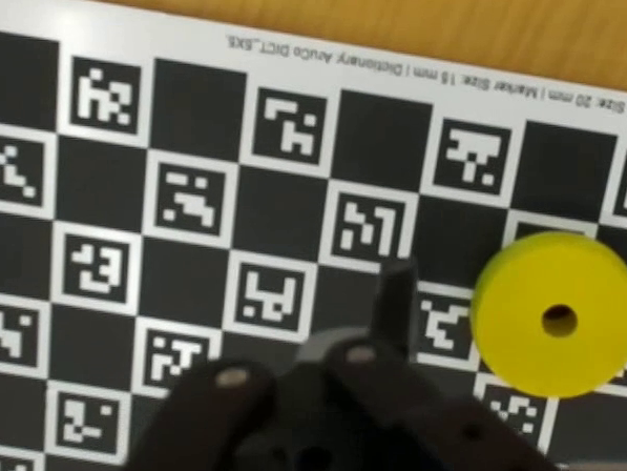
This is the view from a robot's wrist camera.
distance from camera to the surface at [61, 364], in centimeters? 19.5 cm
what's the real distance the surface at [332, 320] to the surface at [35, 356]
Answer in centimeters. 7.1 cm
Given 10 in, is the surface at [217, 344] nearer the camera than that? yep
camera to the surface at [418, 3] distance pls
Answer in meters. 0.158 m
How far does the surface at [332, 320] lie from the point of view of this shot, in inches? 7.0 in
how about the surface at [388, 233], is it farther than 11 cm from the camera yep
